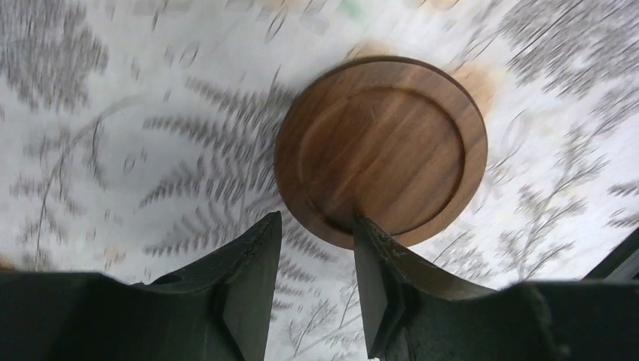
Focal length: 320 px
The spot at pixel (136, 47) appears at a camera distance of five inches.
Of the spot at pixel (458, 179) and the spot at pixel (367, 268), the one farther from the camera is the spot at pixel (458, 179).
Looking through the camera, the spot at pixel (15, 150) is about six inches away.
From the viewpoint of this photo, the spot at pixel (623, 15) is five inches away.
The image puts the spot at pixel (488, 63) at a depth of five inches.
